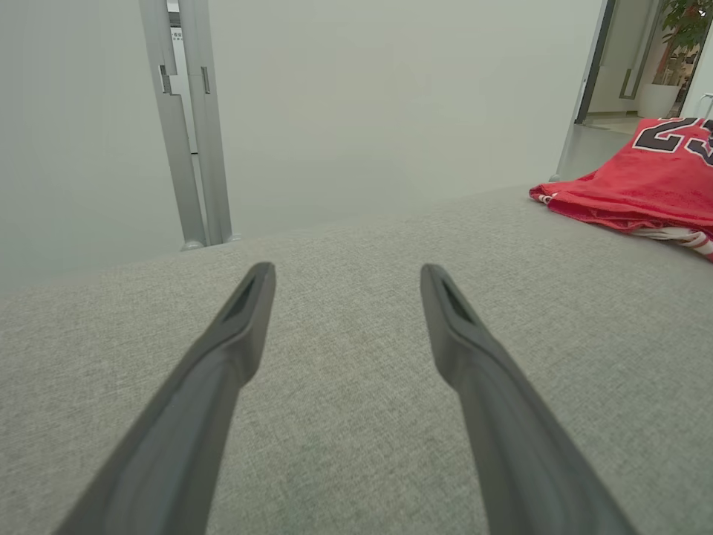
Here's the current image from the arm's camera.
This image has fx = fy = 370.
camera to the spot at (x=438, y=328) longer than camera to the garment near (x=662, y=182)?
No

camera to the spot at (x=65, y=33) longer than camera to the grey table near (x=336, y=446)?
Yes

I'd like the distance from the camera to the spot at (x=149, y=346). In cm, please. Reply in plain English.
The z-distance from the camera to the spot at (x=149, y=346) is 18.3 cm.

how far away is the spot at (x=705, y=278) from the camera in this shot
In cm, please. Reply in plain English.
The spot at (x=705, y=278) appears at a camera distance of 28.4 cm.

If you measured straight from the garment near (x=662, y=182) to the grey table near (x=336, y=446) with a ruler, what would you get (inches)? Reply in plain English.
The straight-line distance between the garment near (x=662, y=182) and the grey table near (x=336, y=446) is 16.0 in.

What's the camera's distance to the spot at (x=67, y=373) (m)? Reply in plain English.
The distance from the camera to the spot at (x=67, y=373) is 0.164 m.

